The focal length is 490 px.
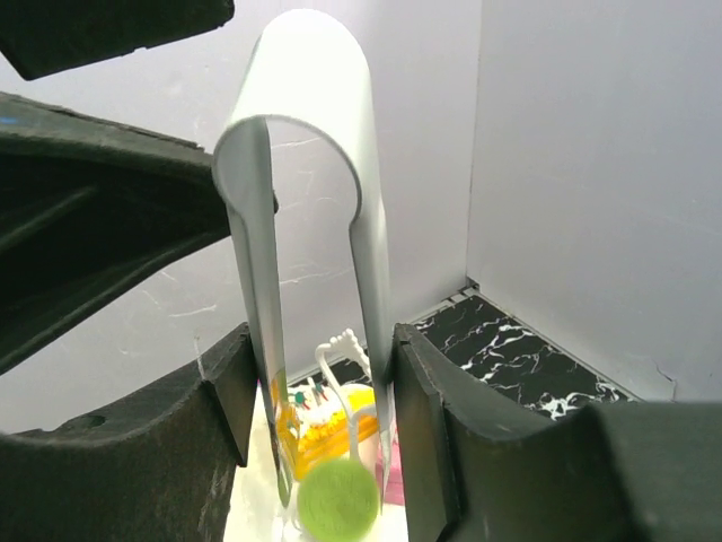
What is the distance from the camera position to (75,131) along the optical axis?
0.265 ft

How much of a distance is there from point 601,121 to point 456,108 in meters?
0.203

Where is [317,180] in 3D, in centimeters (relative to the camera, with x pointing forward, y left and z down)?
(64.0, 5.7, -11.8)

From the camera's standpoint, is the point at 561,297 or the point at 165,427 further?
the point at 561,297

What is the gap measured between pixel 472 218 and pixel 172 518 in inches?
31.68

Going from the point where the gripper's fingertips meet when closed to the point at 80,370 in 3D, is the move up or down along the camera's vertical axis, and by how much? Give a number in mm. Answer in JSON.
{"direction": "down", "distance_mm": 101}

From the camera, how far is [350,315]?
2.559 feet

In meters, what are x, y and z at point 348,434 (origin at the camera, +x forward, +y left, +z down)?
(0.296, 0.008, 0.099)

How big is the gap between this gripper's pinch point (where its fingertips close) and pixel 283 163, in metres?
0.486

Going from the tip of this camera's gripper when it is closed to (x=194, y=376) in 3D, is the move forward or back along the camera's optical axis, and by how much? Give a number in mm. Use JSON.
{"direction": "back", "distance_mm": 51}

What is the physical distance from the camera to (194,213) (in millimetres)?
99

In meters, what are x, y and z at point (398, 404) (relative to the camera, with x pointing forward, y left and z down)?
(0.127, -0.010, 0.035)

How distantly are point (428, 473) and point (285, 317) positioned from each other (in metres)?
0.639

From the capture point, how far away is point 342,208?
68.2cm

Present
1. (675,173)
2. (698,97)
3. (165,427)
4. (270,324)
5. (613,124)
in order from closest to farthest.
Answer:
(165,427) < (270,324) < (698,97) < (675,173) < (613,124)

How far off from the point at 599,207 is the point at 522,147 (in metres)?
0.139

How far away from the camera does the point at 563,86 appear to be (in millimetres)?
621

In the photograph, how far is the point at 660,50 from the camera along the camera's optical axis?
521 millimetres

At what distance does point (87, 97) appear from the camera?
458 mm

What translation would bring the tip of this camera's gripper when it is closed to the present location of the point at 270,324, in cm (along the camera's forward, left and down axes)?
(-2.9, 1.1, -0.6)

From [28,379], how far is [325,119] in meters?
0.612

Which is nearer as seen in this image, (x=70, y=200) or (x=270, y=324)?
(x=70, y=200)

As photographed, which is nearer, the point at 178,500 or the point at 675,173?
the point at 178,500

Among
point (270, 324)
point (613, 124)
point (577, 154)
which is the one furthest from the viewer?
point (577, 154)

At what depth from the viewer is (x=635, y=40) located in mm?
538

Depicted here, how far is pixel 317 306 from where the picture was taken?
734 mm

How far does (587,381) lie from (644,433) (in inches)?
28.38
